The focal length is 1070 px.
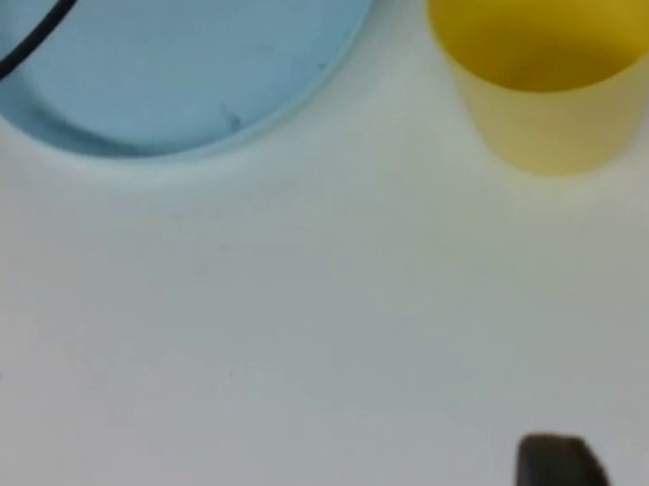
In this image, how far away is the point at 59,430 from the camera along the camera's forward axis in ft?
1.320

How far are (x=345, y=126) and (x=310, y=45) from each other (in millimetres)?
40

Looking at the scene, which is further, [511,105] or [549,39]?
[549,39]

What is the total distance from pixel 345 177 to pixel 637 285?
11.4 cm

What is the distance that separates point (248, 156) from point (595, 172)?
0.132 meters

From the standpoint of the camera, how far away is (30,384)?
411 mm

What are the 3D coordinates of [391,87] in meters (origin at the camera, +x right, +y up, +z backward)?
(0.026, 0.061, -0.416)

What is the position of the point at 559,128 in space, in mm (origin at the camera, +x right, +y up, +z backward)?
(74, 36, -336)

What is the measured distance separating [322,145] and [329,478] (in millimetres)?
126

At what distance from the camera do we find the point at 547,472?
103mm

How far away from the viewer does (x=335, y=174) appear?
0.410 meters

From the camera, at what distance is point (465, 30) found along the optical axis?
0.372m

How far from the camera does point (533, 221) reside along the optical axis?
15.19 inches

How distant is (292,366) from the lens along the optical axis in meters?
0.389

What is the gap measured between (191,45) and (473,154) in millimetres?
129

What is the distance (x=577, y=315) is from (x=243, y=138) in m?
0.145

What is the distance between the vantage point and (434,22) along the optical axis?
33.3 cm

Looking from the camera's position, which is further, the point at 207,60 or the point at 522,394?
the point at 207,60

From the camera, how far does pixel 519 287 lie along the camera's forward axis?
1.245ft

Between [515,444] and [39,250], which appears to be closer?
[515,444]

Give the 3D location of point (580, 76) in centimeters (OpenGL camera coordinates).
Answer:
(9.5, 6.2, -39.7)
